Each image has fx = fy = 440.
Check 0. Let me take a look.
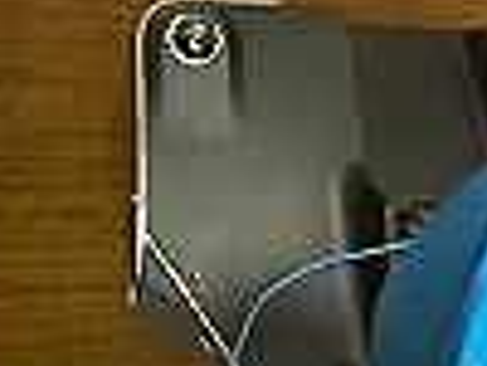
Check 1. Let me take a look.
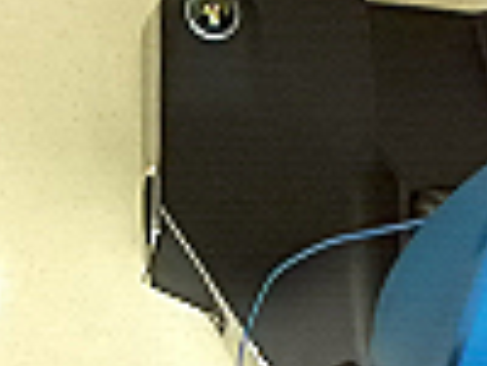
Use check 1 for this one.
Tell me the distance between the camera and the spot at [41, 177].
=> 72.4 cm
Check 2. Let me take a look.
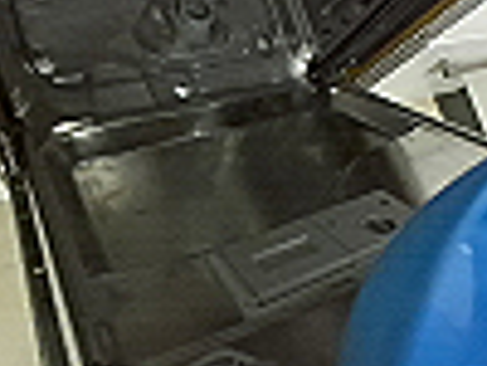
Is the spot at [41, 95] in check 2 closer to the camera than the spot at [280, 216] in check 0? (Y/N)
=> N
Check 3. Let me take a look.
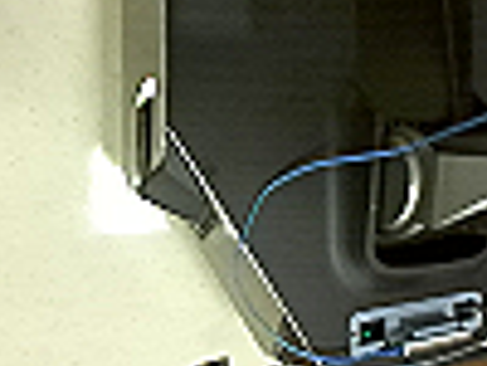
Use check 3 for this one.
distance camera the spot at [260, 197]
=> 47.9 cm
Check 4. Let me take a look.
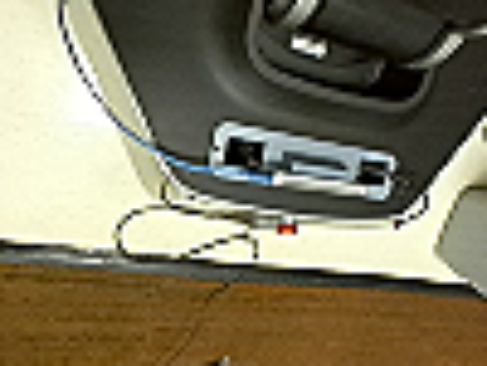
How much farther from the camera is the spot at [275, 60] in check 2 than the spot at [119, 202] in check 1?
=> 13.9 cm
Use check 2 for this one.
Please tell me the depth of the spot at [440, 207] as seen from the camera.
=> 14.2 cm
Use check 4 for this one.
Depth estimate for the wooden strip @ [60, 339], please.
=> 84.2 cm
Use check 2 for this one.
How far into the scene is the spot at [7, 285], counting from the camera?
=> 80.0 cm
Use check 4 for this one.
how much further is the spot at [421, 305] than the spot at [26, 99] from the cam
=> 38.2 cm
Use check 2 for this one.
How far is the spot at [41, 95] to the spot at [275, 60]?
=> 41.6 cm
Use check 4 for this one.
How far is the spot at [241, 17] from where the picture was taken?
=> 41.0 cm
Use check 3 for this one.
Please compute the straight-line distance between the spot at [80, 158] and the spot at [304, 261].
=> 43.6 cm
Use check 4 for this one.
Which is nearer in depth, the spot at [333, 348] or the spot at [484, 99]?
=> The spot at [484, 99]
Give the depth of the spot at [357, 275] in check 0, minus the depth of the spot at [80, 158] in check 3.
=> -32.6 cm
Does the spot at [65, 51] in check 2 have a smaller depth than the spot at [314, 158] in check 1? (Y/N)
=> N
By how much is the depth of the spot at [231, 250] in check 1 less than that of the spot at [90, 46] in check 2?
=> 37.5 cm
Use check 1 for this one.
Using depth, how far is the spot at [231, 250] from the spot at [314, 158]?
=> 12.3 cm
